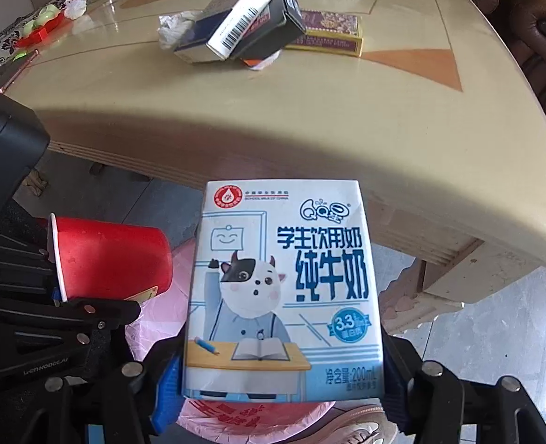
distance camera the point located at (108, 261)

160 millimetres

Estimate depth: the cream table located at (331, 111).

168 millimetres

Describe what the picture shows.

A black gripper holds a blue-and-white box with a cartoon cow on it beside a cream-coloured table, above a pink-lined container on a grey floor.

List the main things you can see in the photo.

Table, boxes, black gripper, red object, pink plastic liner, shoe

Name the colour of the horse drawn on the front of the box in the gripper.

It's a cow, not a horse; white with dark patches

